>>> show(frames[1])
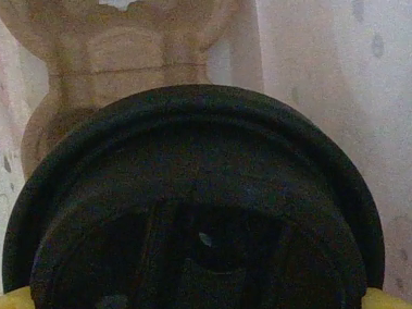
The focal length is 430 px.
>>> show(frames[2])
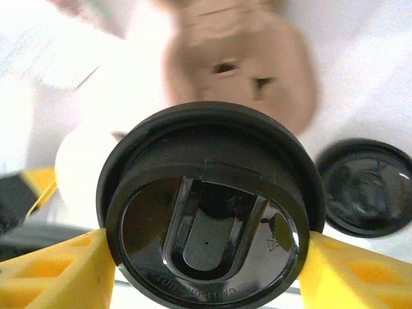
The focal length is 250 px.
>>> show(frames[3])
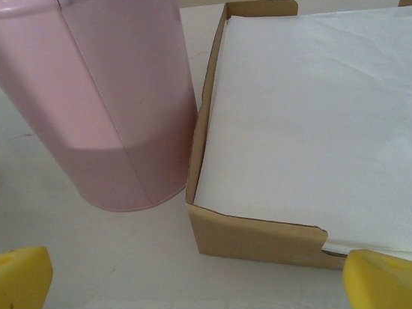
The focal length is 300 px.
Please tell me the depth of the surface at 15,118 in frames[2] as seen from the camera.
Close to 440 mm.
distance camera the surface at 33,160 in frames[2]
Estimated at 433 mm.
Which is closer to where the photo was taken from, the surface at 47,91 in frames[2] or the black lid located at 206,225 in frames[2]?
The closer one is the black lid located at 206,225 in frames[2].
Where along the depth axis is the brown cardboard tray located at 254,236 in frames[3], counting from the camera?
139 mm.
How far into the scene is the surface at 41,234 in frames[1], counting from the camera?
It's about 90 mm away.
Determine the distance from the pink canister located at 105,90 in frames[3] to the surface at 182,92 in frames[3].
Estimated: 49 mm.
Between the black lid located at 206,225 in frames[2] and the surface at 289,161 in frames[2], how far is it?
Around 37 mm.
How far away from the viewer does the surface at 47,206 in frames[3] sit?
Maybe 207 mm.
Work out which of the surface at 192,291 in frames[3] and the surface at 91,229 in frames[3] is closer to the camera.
The surface at 192,291 in frames[3] is nearer the lens.
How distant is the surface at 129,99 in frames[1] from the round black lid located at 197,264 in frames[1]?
Estimated: 35 mm.
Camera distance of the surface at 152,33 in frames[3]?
125 mm.
